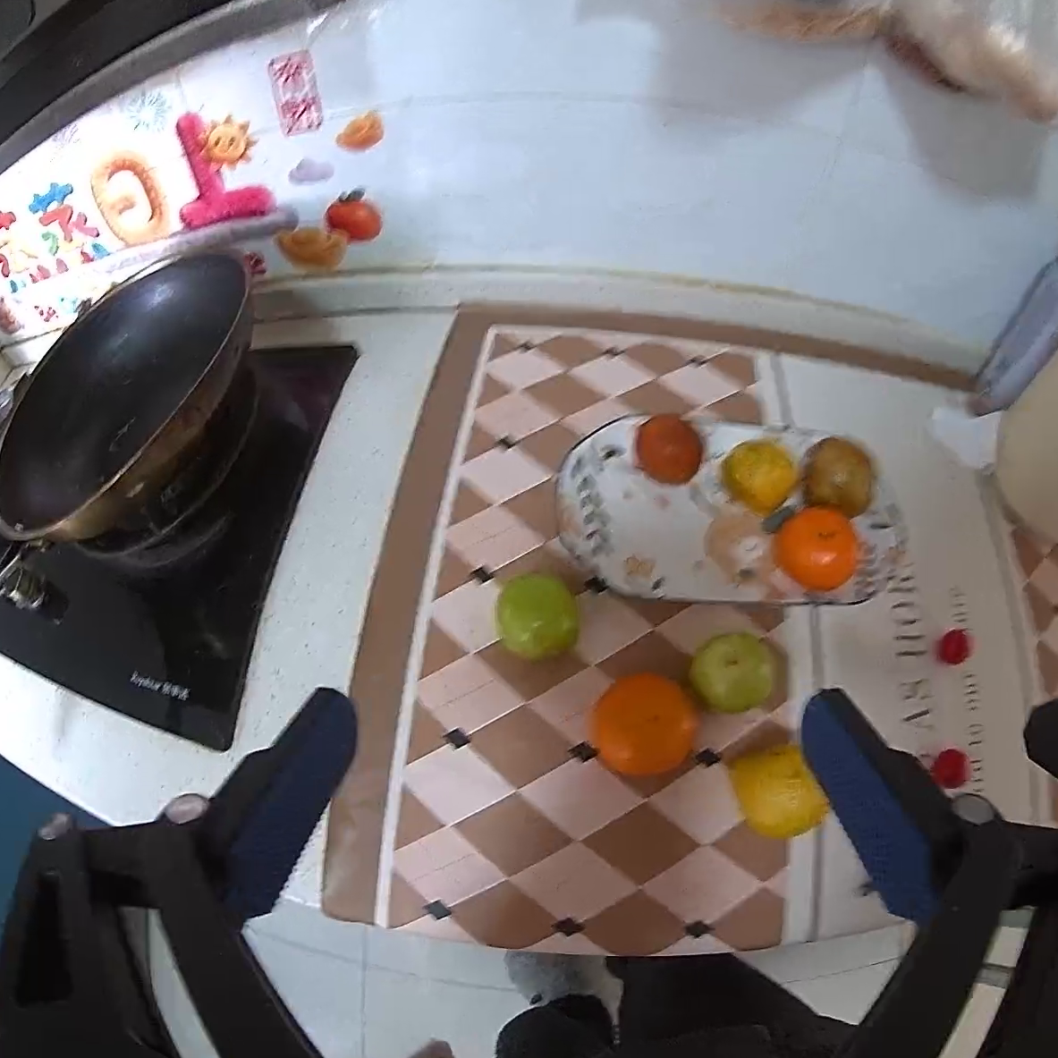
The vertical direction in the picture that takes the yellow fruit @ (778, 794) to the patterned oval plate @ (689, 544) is up.
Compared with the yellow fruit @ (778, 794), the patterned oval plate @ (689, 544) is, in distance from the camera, farther.
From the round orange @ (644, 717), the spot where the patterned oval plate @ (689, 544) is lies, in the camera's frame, 0.045 m to the right, 0.100 m up and 0.100 m forward.
